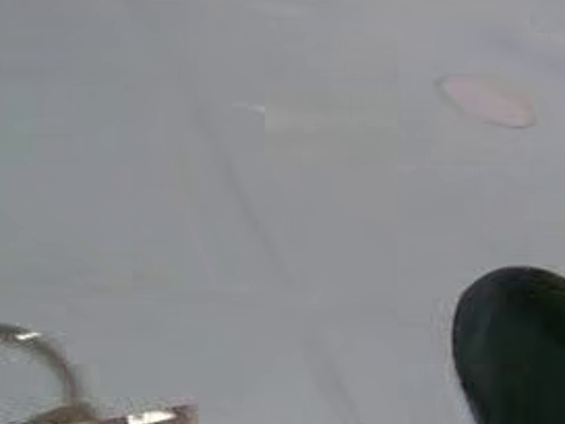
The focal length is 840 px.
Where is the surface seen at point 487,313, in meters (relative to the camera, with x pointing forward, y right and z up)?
(0.102, 0.023, -0.012)

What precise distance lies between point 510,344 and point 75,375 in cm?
12.2

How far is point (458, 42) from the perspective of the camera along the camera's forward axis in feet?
1.516

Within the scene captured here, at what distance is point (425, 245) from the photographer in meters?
0.289

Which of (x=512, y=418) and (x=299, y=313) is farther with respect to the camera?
(x=299, y=313)

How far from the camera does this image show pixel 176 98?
0.317 metres

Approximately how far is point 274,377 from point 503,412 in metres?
0.123

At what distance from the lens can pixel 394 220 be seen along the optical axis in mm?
295

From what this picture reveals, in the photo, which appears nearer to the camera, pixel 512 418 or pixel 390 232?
pixel 512 418

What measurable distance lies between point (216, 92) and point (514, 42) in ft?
0.732

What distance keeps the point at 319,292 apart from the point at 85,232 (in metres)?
0.069

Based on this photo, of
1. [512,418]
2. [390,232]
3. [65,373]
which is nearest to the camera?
[512,418]

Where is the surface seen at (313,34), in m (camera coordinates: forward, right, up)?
(0.411, 0.013, 0.083)

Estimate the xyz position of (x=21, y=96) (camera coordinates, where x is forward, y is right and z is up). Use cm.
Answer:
(28.3, -8.9, 4.0)

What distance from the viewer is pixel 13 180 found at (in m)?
0.243

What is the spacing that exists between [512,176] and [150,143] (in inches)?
5.84

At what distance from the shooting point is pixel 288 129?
324mm

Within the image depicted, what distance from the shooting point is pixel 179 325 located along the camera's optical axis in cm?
21.8

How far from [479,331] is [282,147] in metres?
0.213

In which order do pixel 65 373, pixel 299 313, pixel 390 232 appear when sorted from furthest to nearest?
pixel 390 232, pixel 299 313, pixel 65 373

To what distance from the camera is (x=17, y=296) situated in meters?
0.206

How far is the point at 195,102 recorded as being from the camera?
31.8cm
